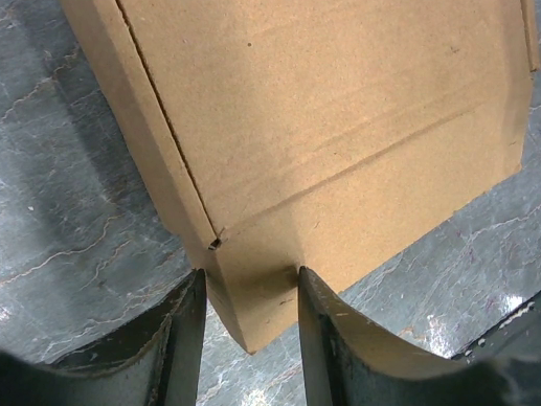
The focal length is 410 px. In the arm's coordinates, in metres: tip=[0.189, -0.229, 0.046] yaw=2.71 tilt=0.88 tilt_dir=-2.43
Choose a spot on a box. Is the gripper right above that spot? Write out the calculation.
Box: at (309, 121)
Spot straight below the gripper: (250, 281)
Offset right in the image ≈ 0.014 m
Offset up in the image ≈ 0.055 m
Image right, in the arm's axes = (cos(yaw), sin(yaw)) = (cos(2.71), sin(2.71)) = (-0.908, 0.418)
Image up, in the arm's axes = (-sin(yaw), cos(yaw)) = (-0.418, -0.908)
Move = offset right × image right + offset up × image up = 0.014 × (-0.908, 0.418) + 0.055 × (-0.418, -0.908) = (-0.036, -0.044) m
New position = tip + move = (0.189, -0.229) + (-0.036, -0.044) = (0.153, -0.273) m
Length of the move = √((-0.036)² + (-0.044)²) = 0.057 m
Lined up (within 0.02 m)? 0.057 ≥ 0.02, so no
